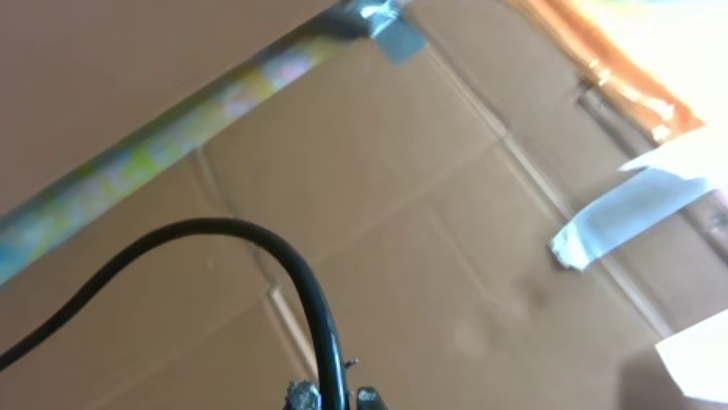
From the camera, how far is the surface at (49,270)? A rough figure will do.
0.60 meters from the camera.
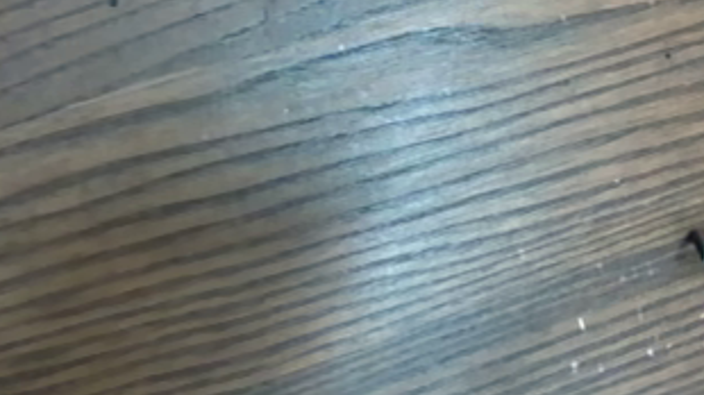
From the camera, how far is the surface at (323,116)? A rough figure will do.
0.17 meters from the camera.
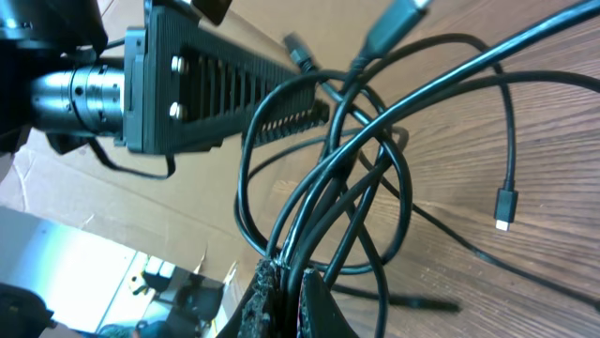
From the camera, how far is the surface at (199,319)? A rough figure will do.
3.33 meters from the camera.
